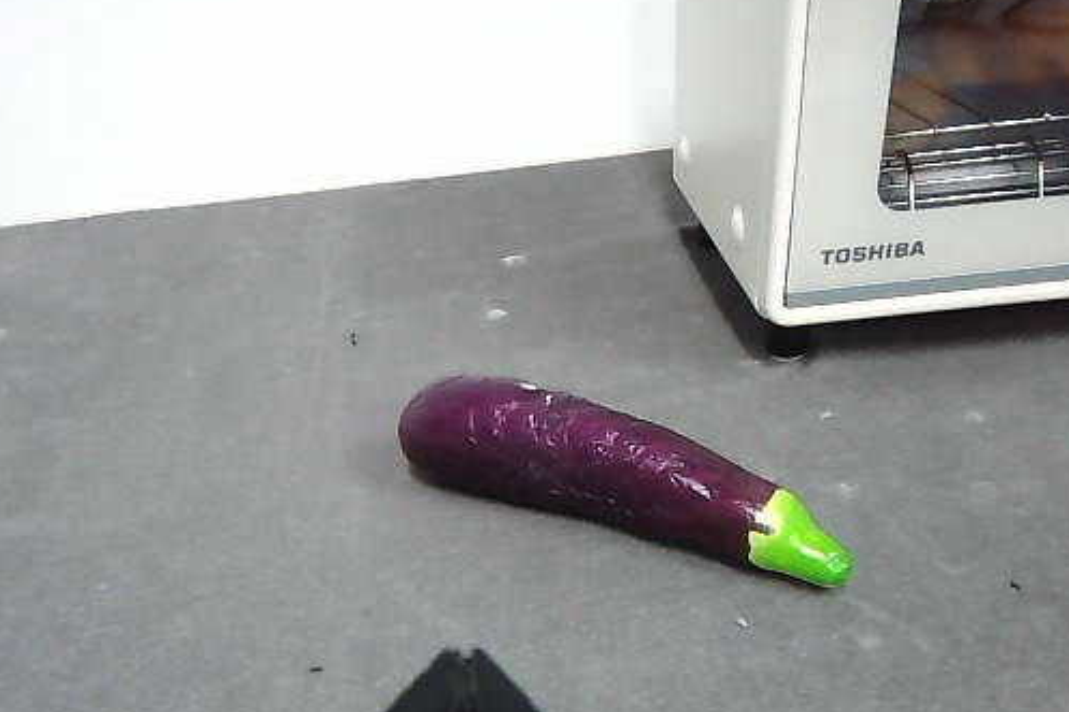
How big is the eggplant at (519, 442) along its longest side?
Around 6.2in long.
